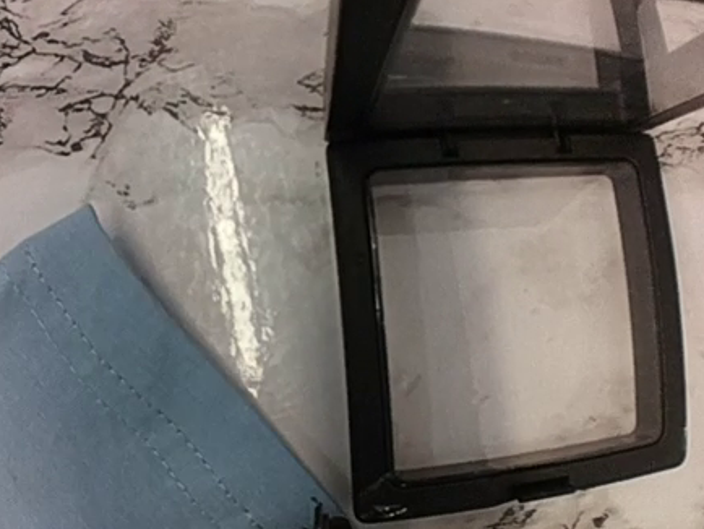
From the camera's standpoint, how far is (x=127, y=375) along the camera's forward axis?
3.93 inches

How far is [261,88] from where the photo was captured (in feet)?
0.36

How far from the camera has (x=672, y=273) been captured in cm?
11.0

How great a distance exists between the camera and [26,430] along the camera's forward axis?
0.10m

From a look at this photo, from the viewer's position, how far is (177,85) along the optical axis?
0.11 meters

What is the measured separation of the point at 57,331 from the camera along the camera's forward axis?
0.10 meters

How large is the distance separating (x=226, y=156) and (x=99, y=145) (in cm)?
2.8

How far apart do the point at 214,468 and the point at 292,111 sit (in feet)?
0.24

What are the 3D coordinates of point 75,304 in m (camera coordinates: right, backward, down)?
(-0.054, -0.101, 0.008)

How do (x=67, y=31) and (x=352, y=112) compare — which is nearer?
(x=352, y=112)

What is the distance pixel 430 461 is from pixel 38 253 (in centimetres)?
8.9

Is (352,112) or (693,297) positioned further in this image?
(693,297)

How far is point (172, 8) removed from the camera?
11.3 centimetres

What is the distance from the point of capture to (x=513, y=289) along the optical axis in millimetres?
109

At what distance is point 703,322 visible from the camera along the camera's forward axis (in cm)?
11.2

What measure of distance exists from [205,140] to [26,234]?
4.3 cm

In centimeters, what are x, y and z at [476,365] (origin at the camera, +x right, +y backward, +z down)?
(2.4, -10.6, 2.0)

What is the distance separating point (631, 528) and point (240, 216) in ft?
0.35

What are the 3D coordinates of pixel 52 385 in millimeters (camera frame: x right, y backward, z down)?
(-59, -98, 24)
